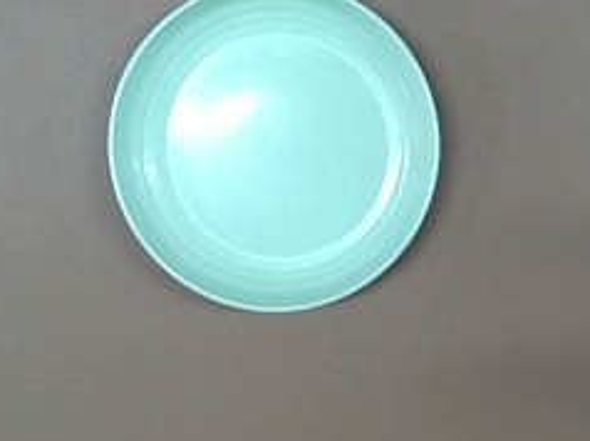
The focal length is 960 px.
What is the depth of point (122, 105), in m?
0.58
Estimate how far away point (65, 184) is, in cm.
60.9
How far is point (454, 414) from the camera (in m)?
0.63
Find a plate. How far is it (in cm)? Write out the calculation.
Location: (273, 112)
Edges: (110, 144), (437, 144)
Size in the image = 437 - 110 = 327 px
Real size ≈ 19.8 cm
Distance from the camera = focal length * real size / size in the image = 960 * 19.8 / 327 = 58.1 cm
